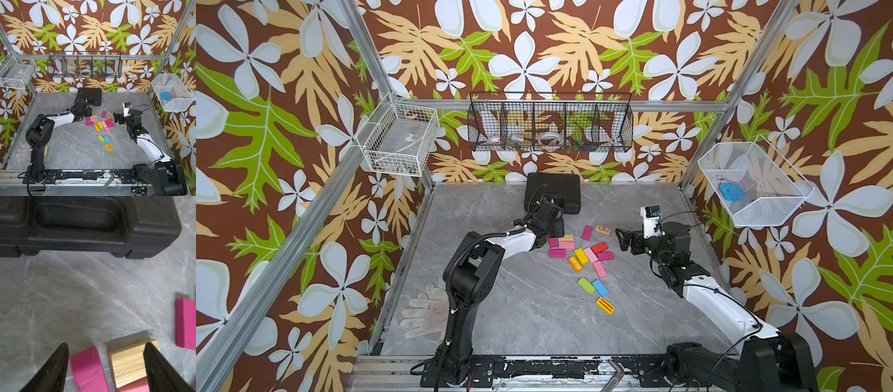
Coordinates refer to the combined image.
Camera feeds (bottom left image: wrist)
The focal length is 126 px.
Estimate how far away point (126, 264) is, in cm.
18.5
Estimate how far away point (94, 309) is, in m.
0.15
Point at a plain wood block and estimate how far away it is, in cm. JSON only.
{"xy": [127, 364], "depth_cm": 13.4}
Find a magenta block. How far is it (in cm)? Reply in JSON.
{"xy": [88, 367], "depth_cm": 12.4}
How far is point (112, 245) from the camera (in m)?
0.14
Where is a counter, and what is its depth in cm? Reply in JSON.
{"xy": [24, 295], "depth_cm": 13.9}
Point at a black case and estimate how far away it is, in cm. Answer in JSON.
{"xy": [51, 213], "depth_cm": 13.1}
